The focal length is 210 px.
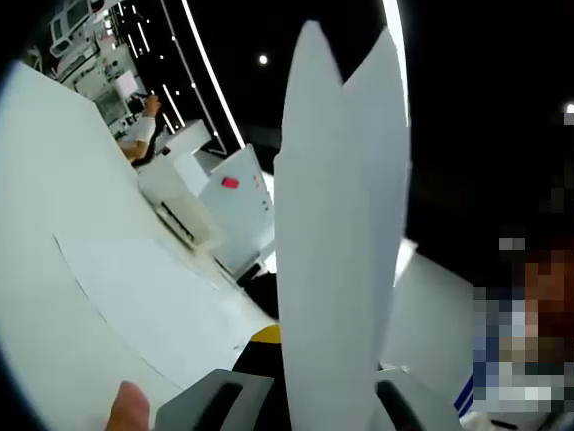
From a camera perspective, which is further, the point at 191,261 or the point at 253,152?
the point at 253,152

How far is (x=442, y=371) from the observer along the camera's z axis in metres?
1.29

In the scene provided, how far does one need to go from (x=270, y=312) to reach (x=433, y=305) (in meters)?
1.98

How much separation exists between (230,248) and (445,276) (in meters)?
2.64

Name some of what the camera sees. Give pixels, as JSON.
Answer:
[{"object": "white worktop", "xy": [33, 213]}]

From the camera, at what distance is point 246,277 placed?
1.48 meters

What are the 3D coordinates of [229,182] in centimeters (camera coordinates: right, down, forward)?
(-33.9, -19.5, 120.4)

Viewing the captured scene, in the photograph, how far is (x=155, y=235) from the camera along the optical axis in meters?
0.40

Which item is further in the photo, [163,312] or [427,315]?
[427,315]

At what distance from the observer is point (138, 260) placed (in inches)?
8.67

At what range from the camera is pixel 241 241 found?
1.51 meters

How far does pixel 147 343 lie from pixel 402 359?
2437mm

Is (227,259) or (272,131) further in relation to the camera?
(272,131)

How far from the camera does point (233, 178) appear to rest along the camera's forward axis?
1218 mm

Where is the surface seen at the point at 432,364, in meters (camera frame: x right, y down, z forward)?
(1.535, 1.581, 1.413)

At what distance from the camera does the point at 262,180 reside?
1.41 m

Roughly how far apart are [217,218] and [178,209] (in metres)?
0.55

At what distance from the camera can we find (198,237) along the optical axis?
843 mm
